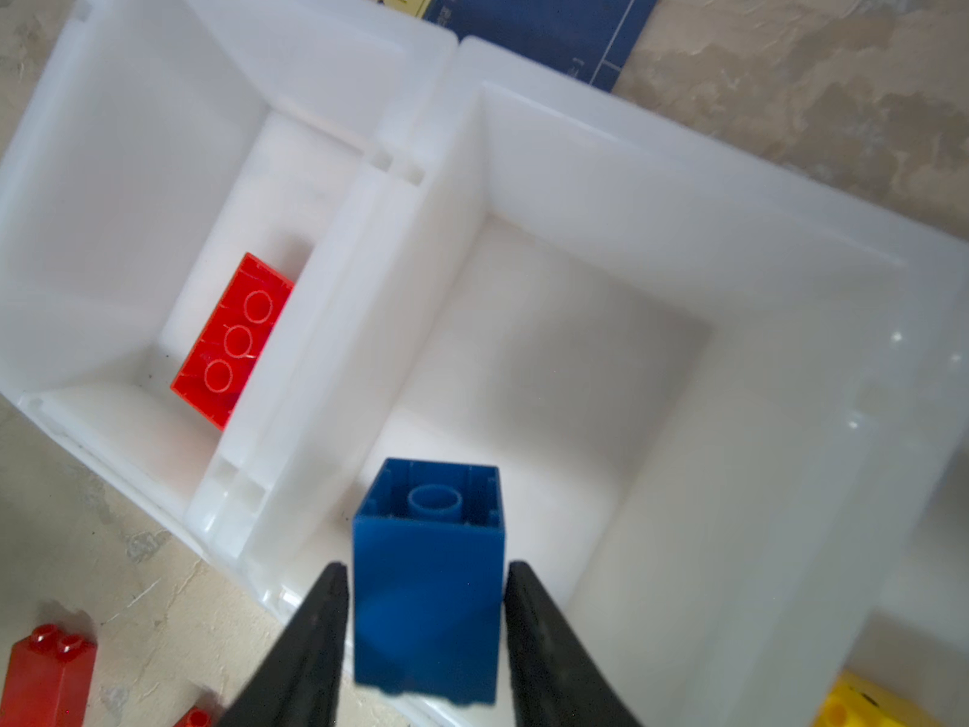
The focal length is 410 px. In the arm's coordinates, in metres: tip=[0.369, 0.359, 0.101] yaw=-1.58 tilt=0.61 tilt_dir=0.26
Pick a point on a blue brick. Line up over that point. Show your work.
Blue brick: at (428, 535)
Spot straight below the gripper: (422, 592)
Offset right in the picture ≈ 0.003 m
Offset up in the picture ≈ 0.015 m
Picture right, in the arm's axes = (cos(yaw), sin(yaw)) = (cos(-1.58), sin(-1.58)) = (-0.009, -1.000)
Picture up, in the arm's axes = (-sin(yaw), cos(yaw)) = (1.000, -0.009)
Move = offset right × picture right + offset up × picture up = 0.003 × (-0.009, -1.000) + 0.015 × (1.000, -0.009) = (0.015, -0.003) m
New position = tip + move = (0.369, 0.359) + (0.015, -0.003) = (0.384, 0.356) m
Length of the move = √(0.015² + (-0.003)²) = 0.015 m
Lined up before moving (within 0.02 m)? 0.015 < 0.02, so yes
